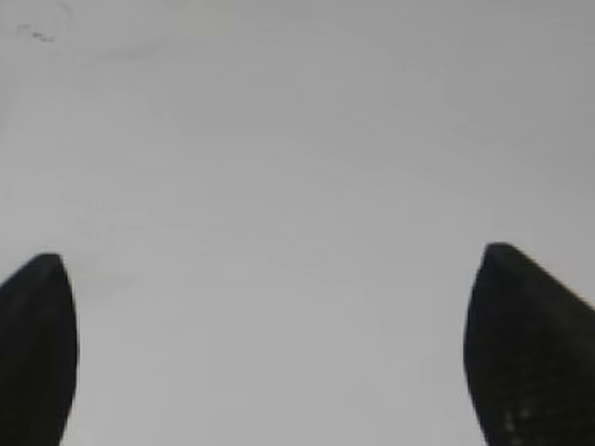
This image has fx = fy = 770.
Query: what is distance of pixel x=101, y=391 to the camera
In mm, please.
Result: Approx. 324 mm
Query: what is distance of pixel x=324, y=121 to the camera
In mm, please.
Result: Approx. 410 mm
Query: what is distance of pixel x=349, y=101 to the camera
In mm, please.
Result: Approx. 418 mm
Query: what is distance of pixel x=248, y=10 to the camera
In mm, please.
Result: Approx. 454 mm
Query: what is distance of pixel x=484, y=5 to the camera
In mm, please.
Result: Approx. 467 mm
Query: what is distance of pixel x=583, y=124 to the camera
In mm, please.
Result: Approx. 418 mm
